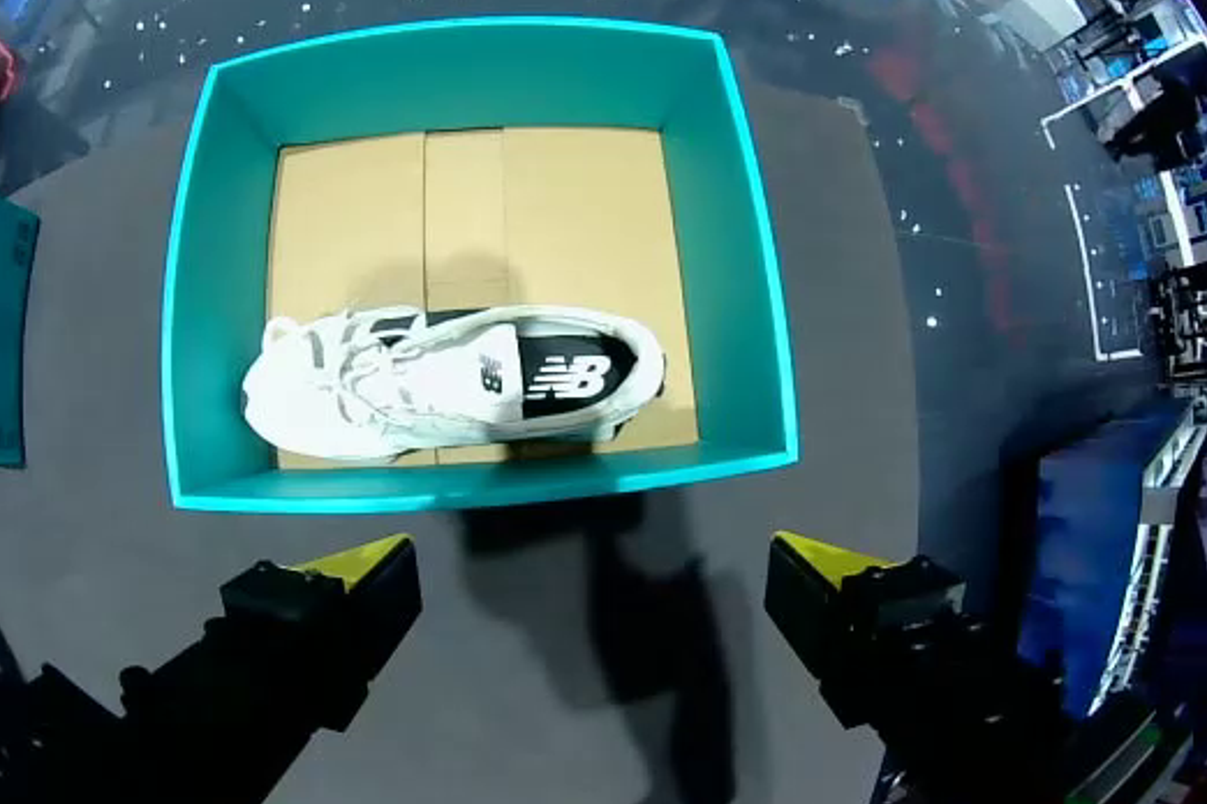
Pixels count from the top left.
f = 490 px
Q: How much is the width of the shoe seen at x=375, y=384 (m)?
A: Approximately 0.075 m.
Q: The shoe seen at x=375, y=384 is how far from the camera (m)?
A: That's 0.271 m.
Q: Work out how far the teal shoebox seen at x=486, y=72 is from the camera's viewpoint. Answer in m.
A: It's 0.308 m away.
